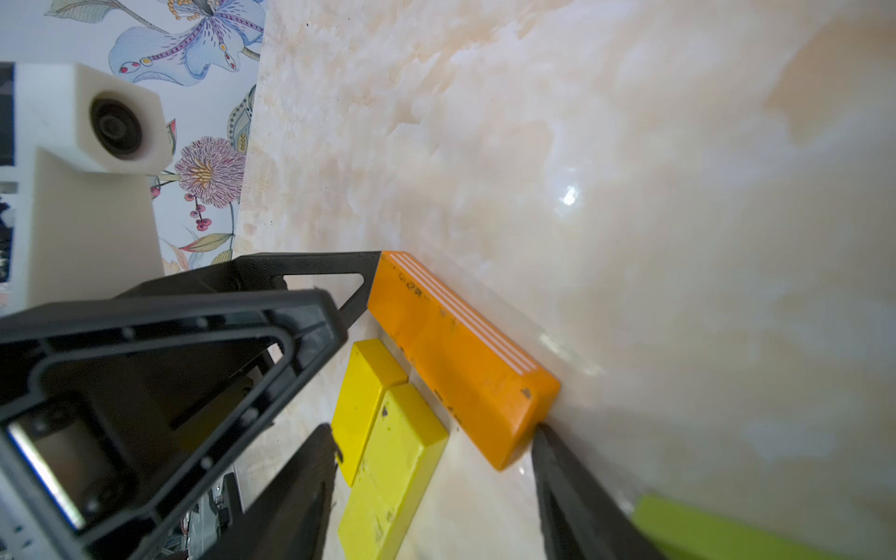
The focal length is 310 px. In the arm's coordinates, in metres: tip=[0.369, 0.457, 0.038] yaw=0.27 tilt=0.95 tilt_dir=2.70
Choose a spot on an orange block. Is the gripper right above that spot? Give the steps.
Orange block: at (486, 380)
Where the gripper would land: (489, 430)
Offset right in the picture ≈ 0.013 m
Offset up in the picture ≈ 0.020 m
Picture right, in the arm's axes = (cos(yaw), sin(yaw)) = (cos(0.27), sin(0.27)) = (0.964, 0.267)
Picture up, in the arm's axes = (-sin(yaw), cos(yaw)) = (-0.267, 0.964)
Move = offset right × picture right + offset up × picture up = 0.013 × (0.964, 0.267) + 0.020 × (-0.267, 0.964) = (0.007, 0.023) m
Goal = tip + move = (0.369, 0.457) + (0.007, 0.023) = (0.376, 0.480) m
Length of the move = √(0.007² + 0.023²) = 0.024 m
Lined up (within 0.02 m)? 0.024 ≥ 0.02, so no
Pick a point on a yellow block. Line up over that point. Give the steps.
Yellow block: at (409, 438)
Where the gripper would land: (489, 430)
Offset right in the picture ≈ -0.028 m
Offset up in the picture ≈ -0.007 m
Picture right, in the arm's axes = (cos(yaw), sin(yaw)) = (cos(0.27), sin(0.27)) = (0.964, 0.267)
Picture up, in the arm's axes = (-sin(yaw), cos(yaw)) = (-0.267, 0.964)
Move = offset right × picture right + offset up × picture up = -0.028 × (0.964, 0.267) + (-0.007) × (-0.267, 0.964) = (-0.025, -0.014) m
Goal = tip + move = (0.369, 0.457) + (-0.025, -0.014) = (0.344, 0.443) m
Length of the move = √((-0.025)² + (-0.014)²) = 0.029 m
Already lined up (within 0.02 m)? 0.029 ≥ 0.02, so no
